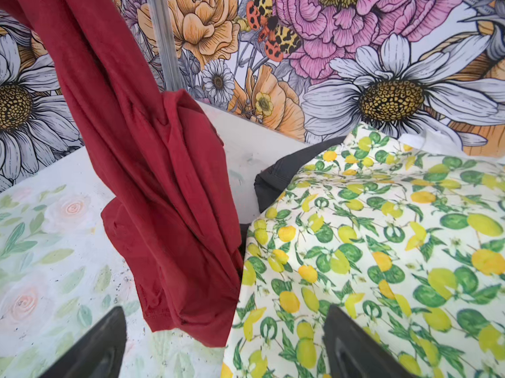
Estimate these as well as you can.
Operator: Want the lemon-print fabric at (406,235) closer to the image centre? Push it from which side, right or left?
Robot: right
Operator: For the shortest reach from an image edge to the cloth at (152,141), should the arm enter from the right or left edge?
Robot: left
